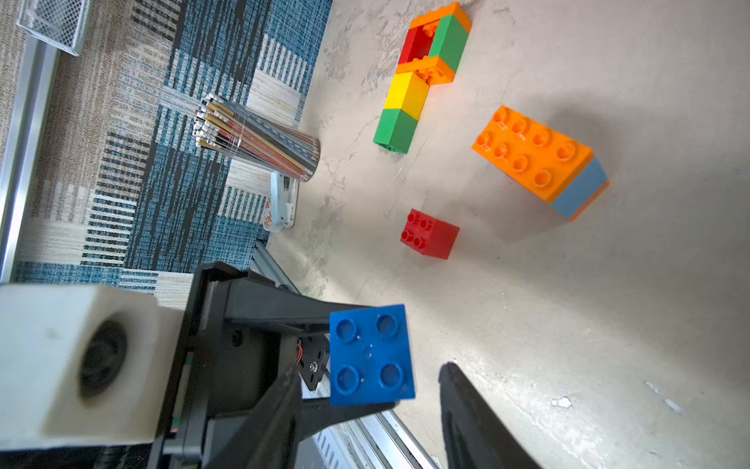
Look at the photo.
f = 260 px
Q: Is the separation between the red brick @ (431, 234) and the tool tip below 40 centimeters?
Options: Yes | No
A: Yes
